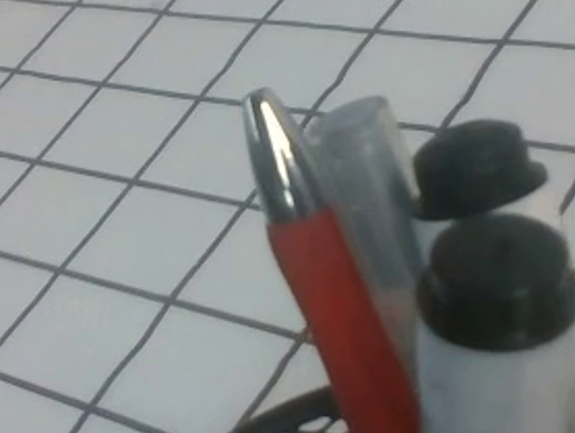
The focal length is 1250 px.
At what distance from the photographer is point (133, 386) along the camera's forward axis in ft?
1.13

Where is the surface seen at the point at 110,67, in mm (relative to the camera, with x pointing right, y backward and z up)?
(-66, -469, 55)

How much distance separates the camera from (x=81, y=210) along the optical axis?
41.2 centimetres

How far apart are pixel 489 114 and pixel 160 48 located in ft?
0.48

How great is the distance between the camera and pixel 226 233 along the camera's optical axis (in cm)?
37.5

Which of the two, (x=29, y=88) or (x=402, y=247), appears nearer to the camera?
(x=402, y=247)

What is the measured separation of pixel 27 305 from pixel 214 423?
0.307 ft

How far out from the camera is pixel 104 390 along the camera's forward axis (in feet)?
1.14

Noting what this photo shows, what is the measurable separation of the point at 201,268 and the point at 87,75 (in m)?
0.13

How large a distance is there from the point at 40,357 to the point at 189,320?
0.05 m

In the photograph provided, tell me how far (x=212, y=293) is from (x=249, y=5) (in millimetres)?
144

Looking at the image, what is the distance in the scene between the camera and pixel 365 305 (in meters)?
0.15

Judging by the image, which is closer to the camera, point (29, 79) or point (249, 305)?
point (249, 305)

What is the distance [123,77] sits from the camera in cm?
46.1

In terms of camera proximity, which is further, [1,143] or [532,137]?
[1,143]

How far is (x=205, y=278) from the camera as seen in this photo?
364 millimetres

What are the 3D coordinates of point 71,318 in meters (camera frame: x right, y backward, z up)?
(-0.065, -0.374, -0.031)

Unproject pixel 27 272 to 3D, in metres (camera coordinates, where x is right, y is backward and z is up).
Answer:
(-0.083, -0.398, -0.018)

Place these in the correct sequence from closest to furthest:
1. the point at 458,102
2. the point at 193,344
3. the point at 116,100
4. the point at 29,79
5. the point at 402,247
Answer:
the point at 402,247, the point at 193,344, the point at 458,102, the point at 116,100, the point at 29,79

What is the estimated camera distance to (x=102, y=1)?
0.51 metres

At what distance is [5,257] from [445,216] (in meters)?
0.29

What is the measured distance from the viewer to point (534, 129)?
358mm

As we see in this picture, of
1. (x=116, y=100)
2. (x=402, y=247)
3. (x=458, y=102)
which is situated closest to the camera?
(x=402, y=247)
